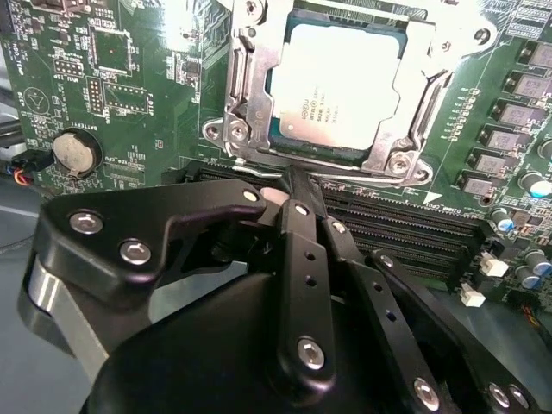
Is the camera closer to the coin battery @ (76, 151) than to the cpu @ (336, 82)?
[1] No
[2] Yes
[1] No
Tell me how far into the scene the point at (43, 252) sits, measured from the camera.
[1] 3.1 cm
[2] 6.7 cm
[2] 6.7 cm
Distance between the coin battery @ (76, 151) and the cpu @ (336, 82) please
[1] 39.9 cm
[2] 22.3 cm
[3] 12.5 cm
[3] 12.5 cm
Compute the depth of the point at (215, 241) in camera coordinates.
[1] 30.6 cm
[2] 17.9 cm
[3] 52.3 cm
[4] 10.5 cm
[4] 10.5 cm
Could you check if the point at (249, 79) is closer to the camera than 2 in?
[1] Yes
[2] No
[2] No
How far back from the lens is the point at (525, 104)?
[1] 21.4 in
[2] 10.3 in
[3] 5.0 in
[3] 5.0 in
